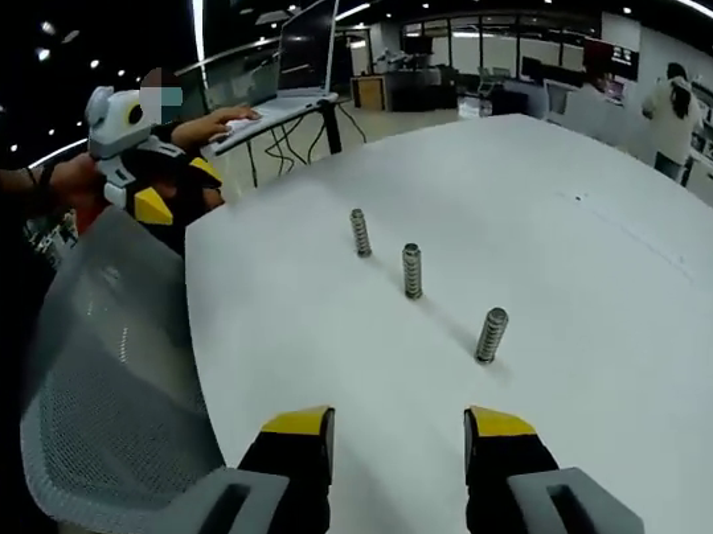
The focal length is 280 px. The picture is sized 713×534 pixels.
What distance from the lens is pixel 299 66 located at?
1.779 feet

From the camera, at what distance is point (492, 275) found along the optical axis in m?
0.27

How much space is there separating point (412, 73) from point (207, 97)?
13.652ft

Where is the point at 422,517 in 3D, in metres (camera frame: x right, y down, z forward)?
(0.036, 0.159, 0.121)

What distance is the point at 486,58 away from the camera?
13.166 feet

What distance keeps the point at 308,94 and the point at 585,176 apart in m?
0.62

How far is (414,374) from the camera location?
205mm

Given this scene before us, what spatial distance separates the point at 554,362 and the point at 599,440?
8.1cm

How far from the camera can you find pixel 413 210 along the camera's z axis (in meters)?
0.38

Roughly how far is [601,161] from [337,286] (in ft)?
2.44

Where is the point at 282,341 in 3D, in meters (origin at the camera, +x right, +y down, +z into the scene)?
(-0.072, 0.070, 0.255)

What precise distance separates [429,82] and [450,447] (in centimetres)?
551.6

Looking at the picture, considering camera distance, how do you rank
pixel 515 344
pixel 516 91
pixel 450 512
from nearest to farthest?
pixel 450 512 → pixel 515 344 → pixel 516 91

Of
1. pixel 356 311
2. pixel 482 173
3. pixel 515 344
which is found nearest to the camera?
pixel 515 344

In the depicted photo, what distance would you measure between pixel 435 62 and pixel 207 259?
591.1 cm

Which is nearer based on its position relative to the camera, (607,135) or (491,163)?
(491,163)

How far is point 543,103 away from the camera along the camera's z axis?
10.013ft

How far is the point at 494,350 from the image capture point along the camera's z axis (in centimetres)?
18.9

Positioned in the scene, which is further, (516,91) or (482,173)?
(516,91)

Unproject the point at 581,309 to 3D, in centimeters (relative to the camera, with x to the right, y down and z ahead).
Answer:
(22.0, 3.9, 20.9)

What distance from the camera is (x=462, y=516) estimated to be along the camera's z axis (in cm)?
11.5

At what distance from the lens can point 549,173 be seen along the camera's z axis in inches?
17.16
